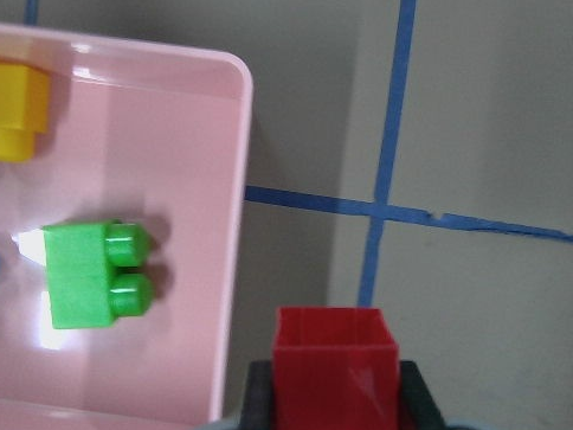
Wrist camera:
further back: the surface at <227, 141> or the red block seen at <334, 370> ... The surface at <227, 141>.
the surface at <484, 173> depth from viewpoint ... 36 cm.
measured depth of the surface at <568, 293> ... 36 cm.
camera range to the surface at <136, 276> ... 35 cm.
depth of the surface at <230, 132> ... 36 cm.
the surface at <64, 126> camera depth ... 36 cm.
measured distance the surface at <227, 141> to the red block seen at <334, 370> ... 24 cm.
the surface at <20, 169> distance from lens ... 36 cm.
